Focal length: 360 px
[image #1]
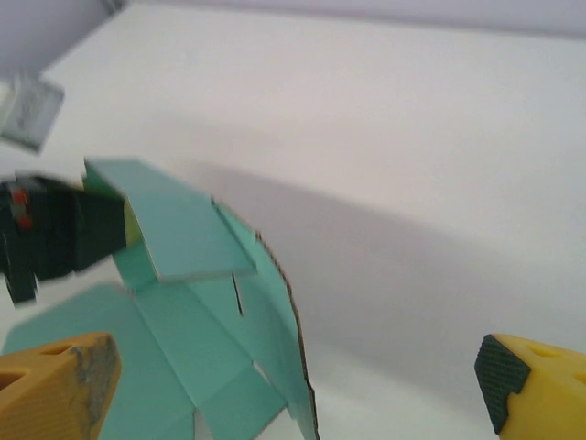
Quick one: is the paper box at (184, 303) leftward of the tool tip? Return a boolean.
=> true
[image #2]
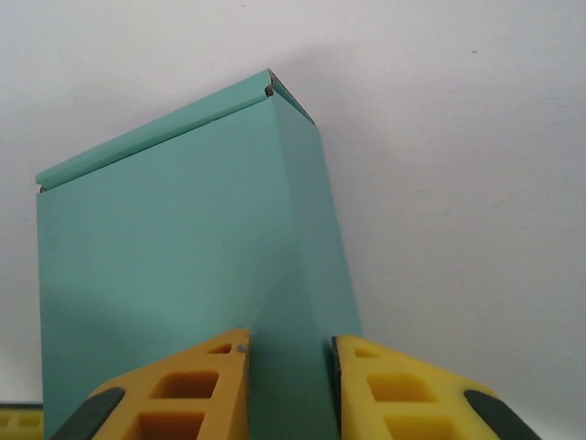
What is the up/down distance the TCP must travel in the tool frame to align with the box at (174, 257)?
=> up 1.5 centimetres
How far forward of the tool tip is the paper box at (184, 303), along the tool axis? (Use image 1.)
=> about 17.4 centimetres
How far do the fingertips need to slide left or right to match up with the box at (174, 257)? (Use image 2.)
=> left 3.8 centimetres
